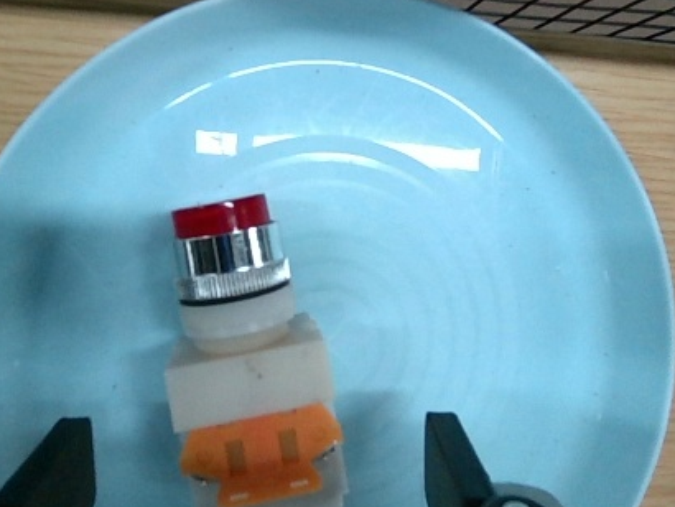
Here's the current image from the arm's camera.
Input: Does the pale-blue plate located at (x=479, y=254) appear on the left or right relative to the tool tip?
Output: right
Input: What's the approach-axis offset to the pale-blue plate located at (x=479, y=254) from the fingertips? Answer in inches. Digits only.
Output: 0.7
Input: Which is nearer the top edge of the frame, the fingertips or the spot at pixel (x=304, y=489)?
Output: the fingertips
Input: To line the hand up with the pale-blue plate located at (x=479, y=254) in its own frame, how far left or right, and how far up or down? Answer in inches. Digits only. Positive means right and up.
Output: 2.4, 1.7
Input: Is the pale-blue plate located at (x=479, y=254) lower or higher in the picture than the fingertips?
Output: higher
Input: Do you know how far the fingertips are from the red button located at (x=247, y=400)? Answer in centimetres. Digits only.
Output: 2.4
